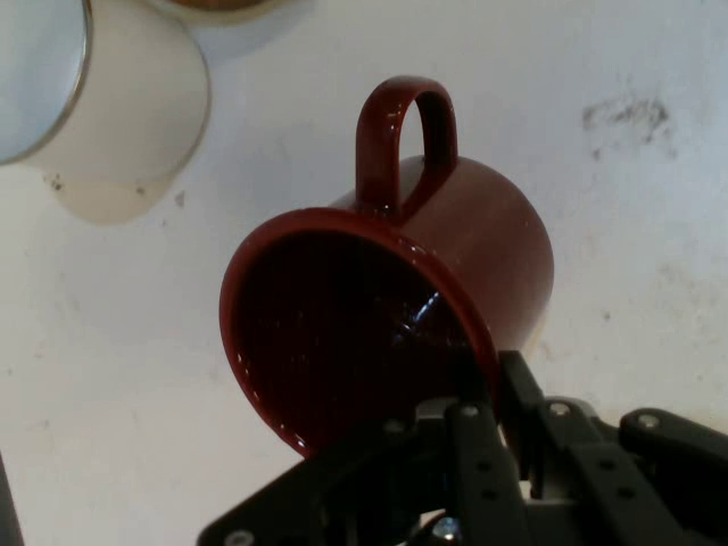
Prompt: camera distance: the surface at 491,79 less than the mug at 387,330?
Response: No

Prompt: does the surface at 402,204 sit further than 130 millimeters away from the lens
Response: Yes

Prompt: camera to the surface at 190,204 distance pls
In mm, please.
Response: 392 millimeters

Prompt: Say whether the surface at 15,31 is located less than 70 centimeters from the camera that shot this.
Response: Yes

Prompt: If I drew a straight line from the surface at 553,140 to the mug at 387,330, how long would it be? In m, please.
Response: 0.13 meters

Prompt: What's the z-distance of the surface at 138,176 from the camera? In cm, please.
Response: 38 centimeters

